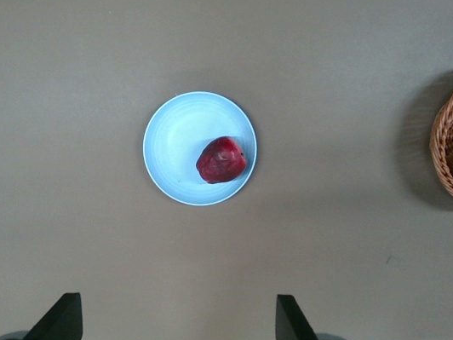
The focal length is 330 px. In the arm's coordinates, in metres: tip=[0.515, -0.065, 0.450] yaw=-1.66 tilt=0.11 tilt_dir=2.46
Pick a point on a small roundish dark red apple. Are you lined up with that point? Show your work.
Small roundish dark red apple: pixel (222, 162)
Spot straight below the gripper: (207, 183)
Offset right in the picture: about 0.026 m
Offset up in the picture: about 0.038 m
Picture right, in the arm's axes = (cos(yaw), sin(yaw)) = (cos(-1.66), sin(-1.66)) = (-0.089, -0.996)
Picture up, in the arm's axes = (-sin(yaw), cos(yaw)) = (0.996, -0.089)
Move = offset right * picture right + offset up * picture up = 0.026 * (-0.089, -0.996) + 0.038 * (0.996, -0.089) = (0.036, -0.029) m
Target = tip + move = (0.515, -0.065) + (0.036, -0.029) = (0.551, -0.094) m
Distance to move = sqrt(0.036^2 + (-0.029)^2) = 0.046 m
Lined up (within 0.02 m)? 0.046 >= 0.02, so no
